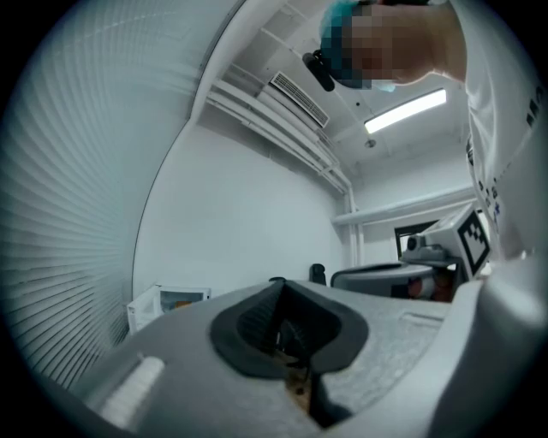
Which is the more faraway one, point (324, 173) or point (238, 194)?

point (324, 173)

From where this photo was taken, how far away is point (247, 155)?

1.9 m

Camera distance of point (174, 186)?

1.2 m

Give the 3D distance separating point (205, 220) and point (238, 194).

0.5 m

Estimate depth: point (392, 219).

2.4 m

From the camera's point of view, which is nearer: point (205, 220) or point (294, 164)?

point (205, 220)

